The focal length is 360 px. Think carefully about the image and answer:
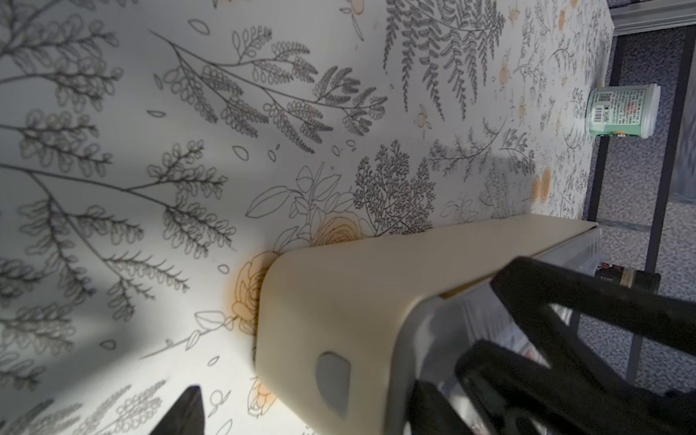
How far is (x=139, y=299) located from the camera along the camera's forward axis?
95 mm

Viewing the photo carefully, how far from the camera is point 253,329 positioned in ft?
0.43

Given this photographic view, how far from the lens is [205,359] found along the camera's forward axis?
0.380ft

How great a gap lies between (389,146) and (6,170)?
14.7 centimetres

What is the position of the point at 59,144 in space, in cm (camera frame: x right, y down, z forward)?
(-6.7, -1.6, 7.5)

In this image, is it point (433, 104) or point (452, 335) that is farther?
point (433, 104)

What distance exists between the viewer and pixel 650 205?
653mm

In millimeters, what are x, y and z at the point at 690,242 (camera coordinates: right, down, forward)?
(522, 34, 625)

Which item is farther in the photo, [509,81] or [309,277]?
[509,81]

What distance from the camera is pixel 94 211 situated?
0.271 feet

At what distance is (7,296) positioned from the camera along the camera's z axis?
7.2 centimetres

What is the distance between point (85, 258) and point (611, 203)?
31.21 inches

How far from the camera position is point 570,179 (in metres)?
0.53

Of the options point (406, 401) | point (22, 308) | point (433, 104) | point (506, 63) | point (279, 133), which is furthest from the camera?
point (506, 63)

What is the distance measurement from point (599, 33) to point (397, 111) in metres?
0.53

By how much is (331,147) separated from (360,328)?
0.245 feet

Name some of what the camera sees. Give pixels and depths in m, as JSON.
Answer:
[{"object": "long cream-and-grey dispenser box", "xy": [340, 322], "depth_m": 0.103}]

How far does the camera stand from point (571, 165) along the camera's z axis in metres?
0.53
